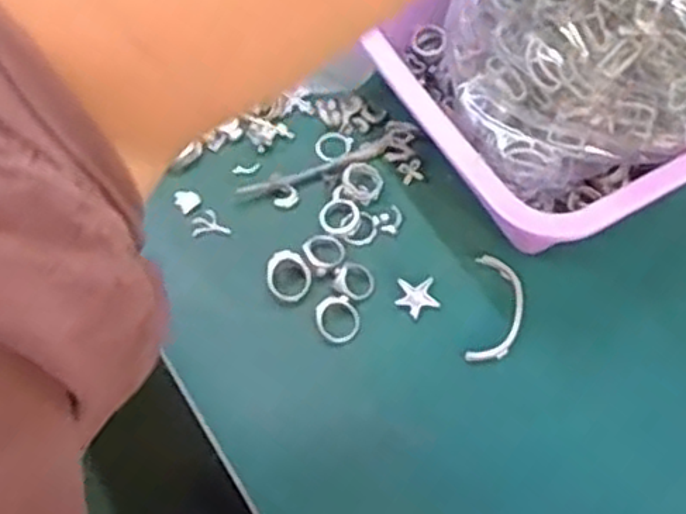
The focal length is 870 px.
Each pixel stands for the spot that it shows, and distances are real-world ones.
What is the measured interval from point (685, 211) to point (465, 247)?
134 millimetres

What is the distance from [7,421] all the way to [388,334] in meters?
0.284

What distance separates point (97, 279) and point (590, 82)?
278 millimetres

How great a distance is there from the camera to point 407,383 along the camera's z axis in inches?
18.60

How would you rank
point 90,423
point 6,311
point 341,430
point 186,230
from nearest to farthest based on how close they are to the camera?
point 6,311 < point 90,423 < point 341,430 < point 186,230

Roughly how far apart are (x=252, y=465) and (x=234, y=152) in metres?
0.195

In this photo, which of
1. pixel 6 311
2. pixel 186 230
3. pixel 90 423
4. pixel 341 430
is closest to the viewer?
pixel 6 311

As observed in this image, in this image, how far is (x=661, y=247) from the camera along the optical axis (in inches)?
19.70

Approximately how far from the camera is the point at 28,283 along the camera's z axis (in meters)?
0.195

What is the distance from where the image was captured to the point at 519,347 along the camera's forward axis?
18.77 inches

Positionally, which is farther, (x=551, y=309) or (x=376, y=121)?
(x=376, y=121)

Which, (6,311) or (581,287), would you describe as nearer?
(6,311)

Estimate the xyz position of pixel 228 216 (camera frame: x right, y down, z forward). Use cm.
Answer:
(-6.7, -2.4, 51.4)

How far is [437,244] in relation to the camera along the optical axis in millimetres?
503

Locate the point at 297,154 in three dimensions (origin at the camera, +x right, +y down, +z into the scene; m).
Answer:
(-0.028, -0.063, 0.535)

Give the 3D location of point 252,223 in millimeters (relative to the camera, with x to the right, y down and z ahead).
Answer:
(-53, -20, 512)

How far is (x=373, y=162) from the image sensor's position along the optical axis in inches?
20.87

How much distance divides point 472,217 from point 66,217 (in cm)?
34.0

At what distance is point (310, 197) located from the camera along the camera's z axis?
0.518 m

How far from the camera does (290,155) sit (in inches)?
21.04

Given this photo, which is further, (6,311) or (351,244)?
(351,244)

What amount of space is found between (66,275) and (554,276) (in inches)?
13.54

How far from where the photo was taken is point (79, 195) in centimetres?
20.5
